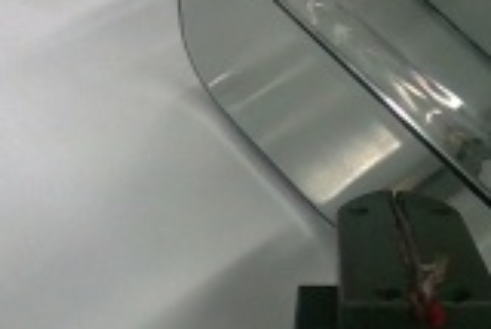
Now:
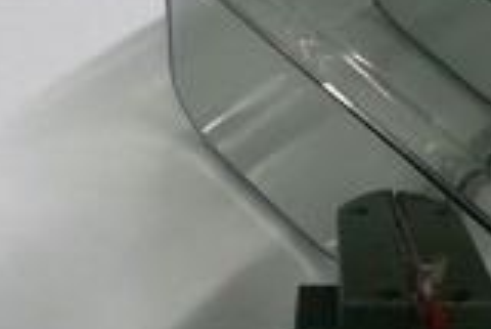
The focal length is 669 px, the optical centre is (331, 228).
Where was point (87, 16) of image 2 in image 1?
hidden
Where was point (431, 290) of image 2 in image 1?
on the gripper
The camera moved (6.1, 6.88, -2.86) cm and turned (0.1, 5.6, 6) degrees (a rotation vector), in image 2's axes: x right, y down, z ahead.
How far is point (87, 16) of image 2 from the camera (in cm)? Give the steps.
In image 1: hidden, so can't triangulate
Depth ≈ 15.8 cm
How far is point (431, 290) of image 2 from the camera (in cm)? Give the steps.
In image 1: it moves with the camera, so can't triangulate
Depth ≈ 8.0 cm
